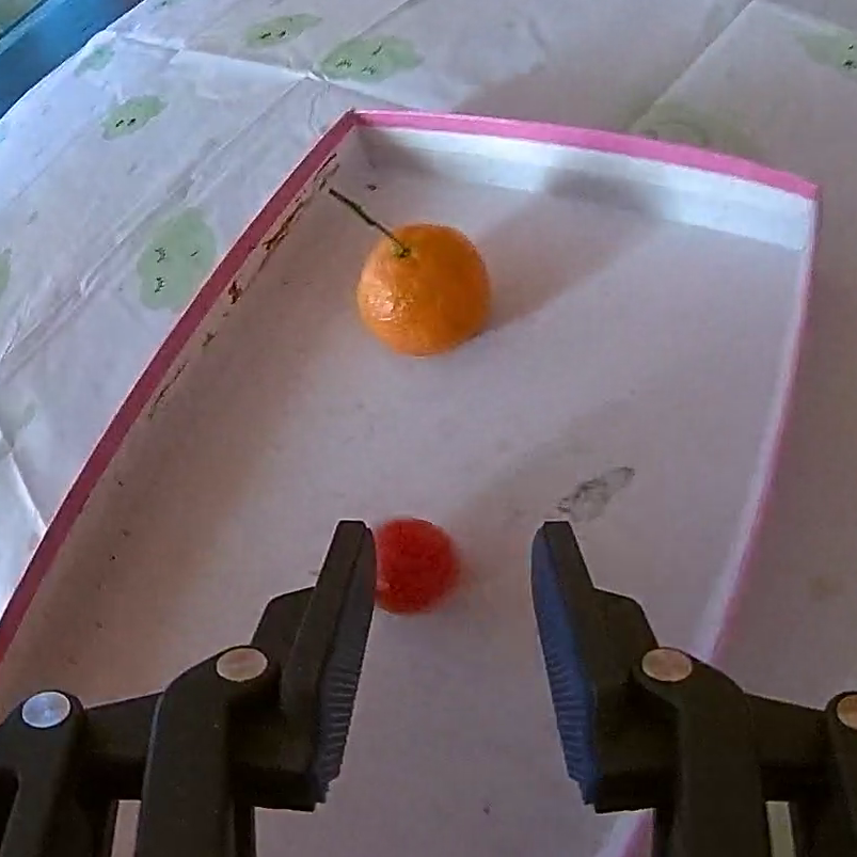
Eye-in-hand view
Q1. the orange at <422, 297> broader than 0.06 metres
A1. no

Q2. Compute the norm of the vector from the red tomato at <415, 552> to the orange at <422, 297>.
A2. 7.3 centimetres

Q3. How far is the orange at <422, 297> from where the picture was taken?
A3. 19.0 centimetres

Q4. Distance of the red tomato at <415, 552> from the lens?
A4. 16.0 centimetres

